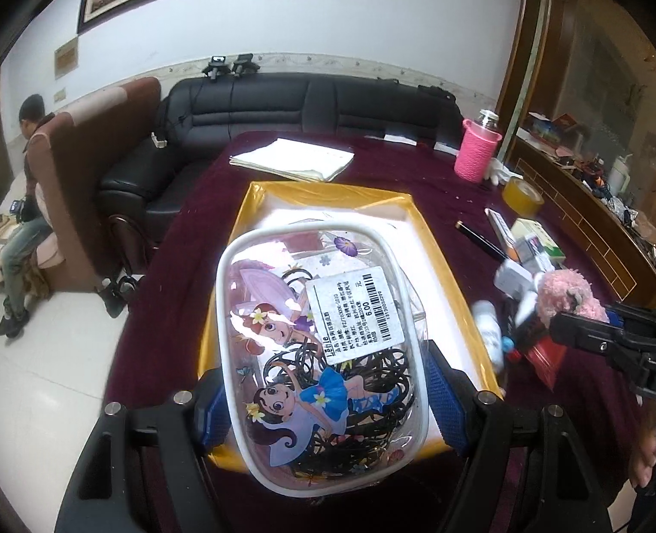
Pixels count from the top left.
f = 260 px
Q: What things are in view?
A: plastic container, yellow tray, pump bottle, tape roll, marker, papers, sofa, seated person, gripper jaws
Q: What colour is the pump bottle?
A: The pump bottle is pink.
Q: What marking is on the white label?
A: a barcode and printed text
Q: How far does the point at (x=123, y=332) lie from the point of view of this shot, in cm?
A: 19.0
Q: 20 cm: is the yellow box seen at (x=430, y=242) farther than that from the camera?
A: Yes
